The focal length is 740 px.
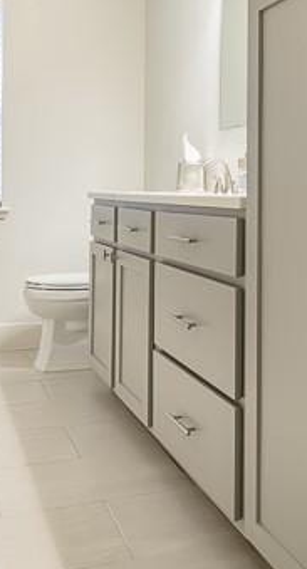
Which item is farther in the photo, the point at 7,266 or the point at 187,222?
the point at 7,266

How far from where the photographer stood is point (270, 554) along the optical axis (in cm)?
147

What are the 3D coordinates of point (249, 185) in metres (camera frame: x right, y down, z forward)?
(0.19, -0.20, 1.48)

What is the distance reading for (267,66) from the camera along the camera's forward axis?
1390 mm

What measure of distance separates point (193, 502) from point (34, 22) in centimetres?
280

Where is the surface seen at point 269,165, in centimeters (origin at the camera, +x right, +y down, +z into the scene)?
(22, -23, 139)

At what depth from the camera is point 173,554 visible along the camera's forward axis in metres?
1.79

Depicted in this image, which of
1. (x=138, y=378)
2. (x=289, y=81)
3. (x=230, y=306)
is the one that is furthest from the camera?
(x=138, y=378)

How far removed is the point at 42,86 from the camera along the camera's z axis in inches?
156

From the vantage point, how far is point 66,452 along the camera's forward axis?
248cm

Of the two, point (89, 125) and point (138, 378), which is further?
point (89, 125)

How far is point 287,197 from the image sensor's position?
1320 mm

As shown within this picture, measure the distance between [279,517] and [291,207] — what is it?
58cm

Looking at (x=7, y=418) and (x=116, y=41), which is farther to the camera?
(x=116, y=41)

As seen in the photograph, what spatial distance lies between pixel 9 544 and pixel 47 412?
1.07m

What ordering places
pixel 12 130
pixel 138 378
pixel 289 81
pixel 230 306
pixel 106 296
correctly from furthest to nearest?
1. pixel 12 130
2. pixel 106 296
3. pixel 138 378
4. pixel 230 306
5. pixel 289 81

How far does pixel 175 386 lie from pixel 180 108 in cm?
198

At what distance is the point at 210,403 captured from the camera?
174 cm

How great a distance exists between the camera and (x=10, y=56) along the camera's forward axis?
3.88 metres

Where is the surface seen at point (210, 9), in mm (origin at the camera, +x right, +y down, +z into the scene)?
(251, -1234, 3181)

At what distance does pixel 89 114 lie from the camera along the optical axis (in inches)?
160

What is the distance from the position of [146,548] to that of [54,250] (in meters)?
2.45

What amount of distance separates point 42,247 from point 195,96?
4.03ft
